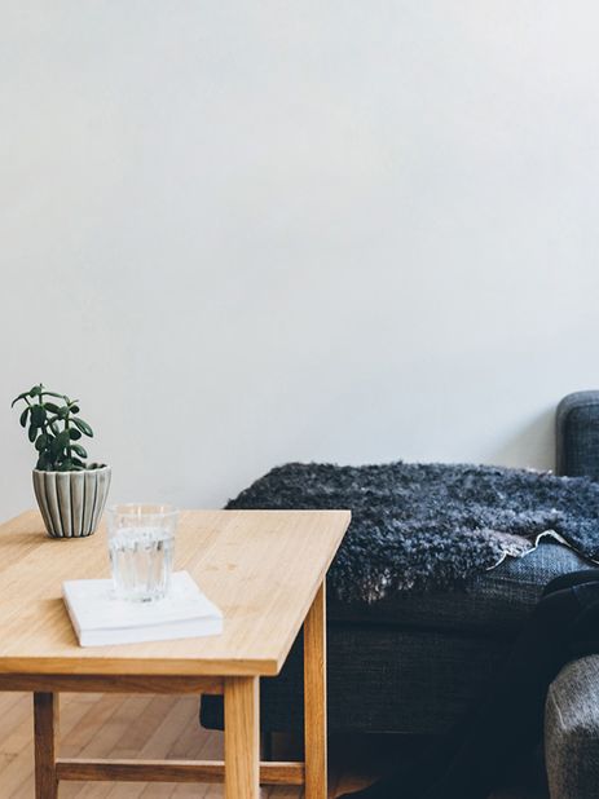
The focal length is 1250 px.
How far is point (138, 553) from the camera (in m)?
1.37
